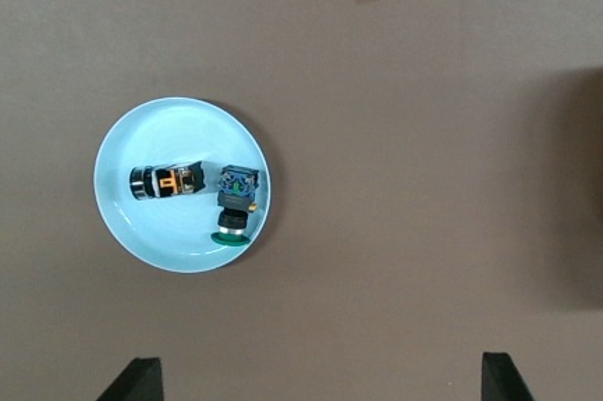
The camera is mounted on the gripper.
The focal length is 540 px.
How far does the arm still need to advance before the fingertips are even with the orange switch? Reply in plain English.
37.7 centimetres or so.
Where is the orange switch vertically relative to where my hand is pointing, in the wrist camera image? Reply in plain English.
Estimate: 1.0 centimetres up.
